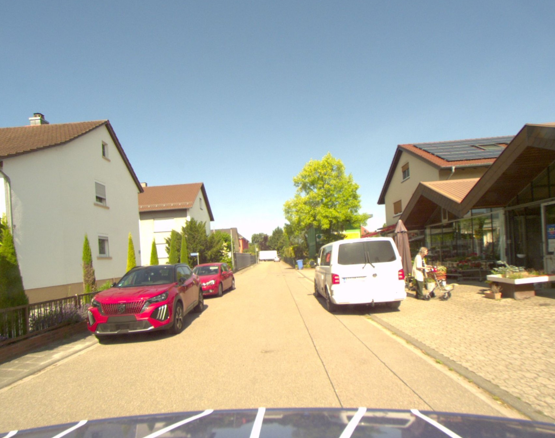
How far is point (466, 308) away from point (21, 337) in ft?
33.9

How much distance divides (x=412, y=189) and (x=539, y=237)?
12342mm

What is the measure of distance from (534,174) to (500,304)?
4.52 m

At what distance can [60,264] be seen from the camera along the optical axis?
1155cm

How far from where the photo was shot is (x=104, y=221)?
15057mm

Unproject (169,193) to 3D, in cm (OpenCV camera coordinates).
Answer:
(-1250, -287, 3441)

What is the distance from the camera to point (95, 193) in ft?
48.0

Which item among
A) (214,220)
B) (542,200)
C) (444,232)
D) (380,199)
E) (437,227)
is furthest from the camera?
(214,220)

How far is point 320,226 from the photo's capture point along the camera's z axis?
33.2 meters

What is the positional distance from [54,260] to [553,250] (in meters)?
17.4

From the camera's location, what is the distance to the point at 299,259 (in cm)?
3977

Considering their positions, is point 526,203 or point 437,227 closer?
point 526,203

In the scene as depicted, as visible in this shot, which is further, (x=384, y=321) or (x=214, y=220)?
(x=214, y=220)

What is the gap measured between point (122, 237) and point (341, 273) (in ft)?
45.4

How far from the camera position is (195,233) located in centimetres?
2840

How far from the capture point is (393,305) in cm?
700

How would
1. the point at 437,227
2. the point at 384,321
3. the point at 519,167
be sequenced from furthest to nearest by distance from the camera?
1. the point at 437,227
2. the point at 519,167
3. the point at 384,321

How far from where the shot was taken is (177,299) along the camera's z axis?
20.7 ft

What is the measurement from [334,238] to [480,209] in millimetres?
22199

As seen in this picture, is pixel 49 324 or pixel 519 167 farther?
pixel 519 167

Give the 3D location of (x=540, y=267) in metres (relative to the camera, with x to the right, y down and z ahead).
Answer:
(9.58, 1.82, 11.28)

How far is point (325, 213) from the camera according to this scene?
101 ft

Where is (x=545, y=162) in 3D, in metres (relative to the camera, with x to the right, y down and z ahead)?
(7.79, -1.57, 9.43)
